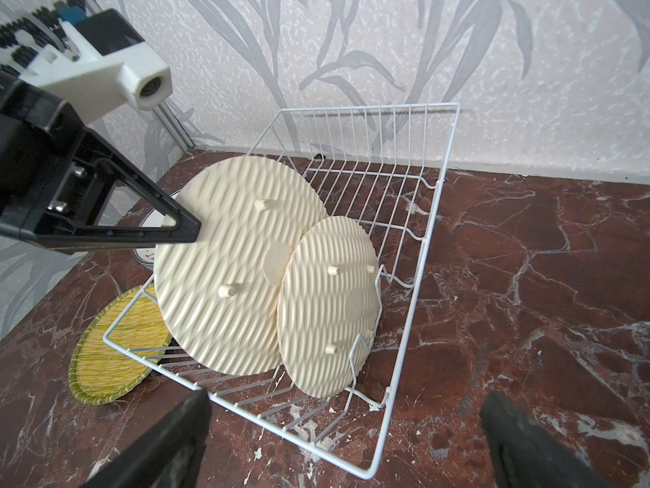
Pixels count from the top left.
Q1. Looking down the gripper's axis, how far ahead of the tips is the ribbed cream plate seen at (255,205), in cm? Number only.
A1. 15.6

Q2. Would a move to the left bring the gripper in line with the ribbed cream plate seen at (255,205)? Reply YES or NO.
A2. YES

